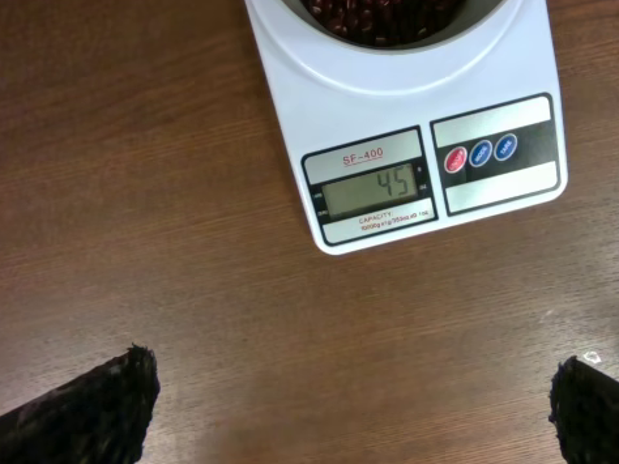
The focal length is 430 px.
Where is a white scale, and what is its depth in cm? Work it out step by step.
Location: (423, 128)
Edges: (281, 127), (553, 58)
Apparent size = √((553 - 281)² + (127 - 58)²) = 281 px
True size ≈ 15.2 cm
Distance from the camera = focal length · true size / apparent size = 430 · 15.2 / 281 = 23.3 cm
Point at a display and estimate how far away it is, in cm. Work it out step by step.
Location: (357, 194)
Edges: (326, 202), (414, 179)
Apparent size = √((414 - 326)² + (202 - 179)²) = 91 px
True size ≈ 5.1 cm
Distance from the camera = focal length · true size / apparent size = 430 · 5.1 / 91 = 24.1 cm
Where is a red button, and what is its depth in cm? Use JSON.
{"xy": [456, 158], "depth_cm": 23.9}
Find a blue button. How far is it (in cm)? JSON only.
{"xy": [508, 143], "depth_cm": 23.8}
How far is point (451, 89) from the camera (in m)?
0.228
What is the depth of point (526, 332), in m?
0.281
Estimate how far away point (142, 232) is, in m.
0.264
